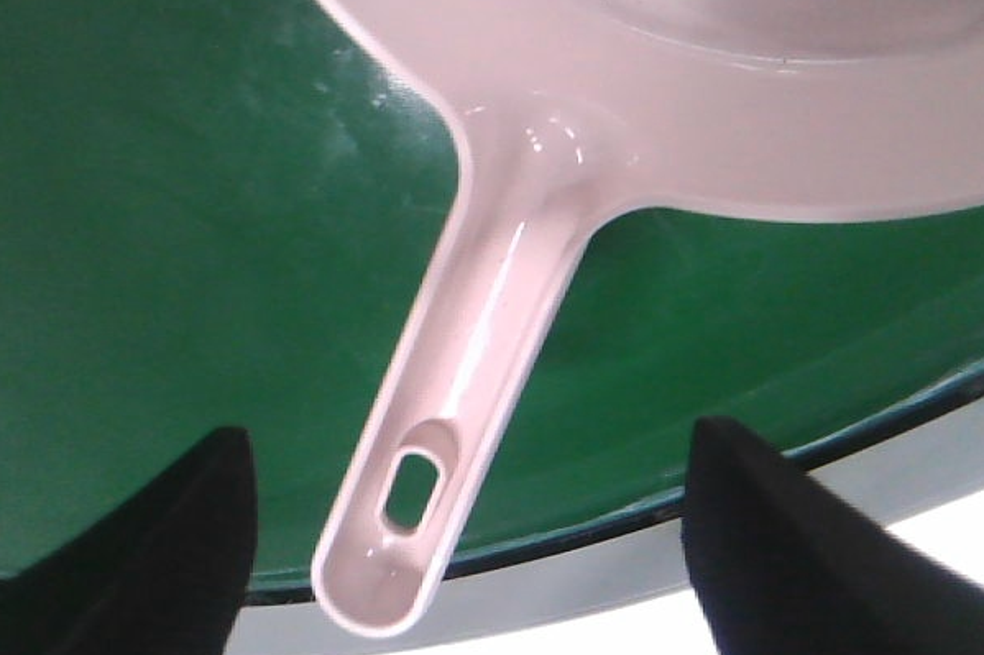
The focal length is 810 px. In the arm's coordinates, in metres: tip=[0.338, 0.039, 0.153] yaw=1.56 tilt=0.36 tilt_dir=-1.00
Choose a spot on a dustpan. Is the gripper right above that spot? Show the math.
Dustpan: at (758, 64)
Going straight down, the gripper lands at: (551, 275)
Gap right in the picture: about 0.035 m
Gap up in the picture: about 0.029 m
Picture right, in the arm's axes = (cos(yaw), sin(yaw)) = (cos(1.56), sin(1.56)) = (0.011, 1.000)
Picture up, in the arm's axes = (-sin(yaw), cos(yaw)) = (-1.000, 0.011)
Move = gap right * picture right + gap up * picture up = 0.035 * (0.011, 1.000) + 0.029 * (-1.000, 0.011) = (-0.029, 0.035) m
Target = tip + move = (0.338, 0.039) + (-0.029, 0.035) = (0.309, 0.074) m
Distance to move = sqrt((-0.029)^2 + 0.035^2) = 0.045 m
Lined up (within 0.02 m)? 0.045 >= 0.02, so no
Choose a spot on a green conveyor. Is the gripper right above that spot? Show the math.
Green conveyor: at (150, 197)
Going straight down, the gripper lands at: (551, 275)
Gap right in the picture: about -0.157 m
Gap up in the picture: about -0.046 m (measured in the arm's xy plane; from this camera angle, the point appears above the landing spot)
Picture right, in the arm's axes = (cos(yaw), sin(yaw)) = (cos(1.56), sin(1.56)) = (0.011, 1.000)
Picture up, in the arm's axes = (-sin(yaw), cos(yaw)) = (-1.000, 0.011)
Move = gap right * picture right + gap up * picture up = -0.157 * (0.011, 1.000) + (-0.046) * (-1.000, 0.011) = (0.044, -0.158) m
Target = tip + move = (0.338, 0.039) + (0.044, -0.158) = (0.382, -0.119) m
Distance to move = sqrt(0.044^2 + (-0.158)^2) = 0.164 m
Lined up (within 0.02 m)? 0.164 >= 0.02, so no
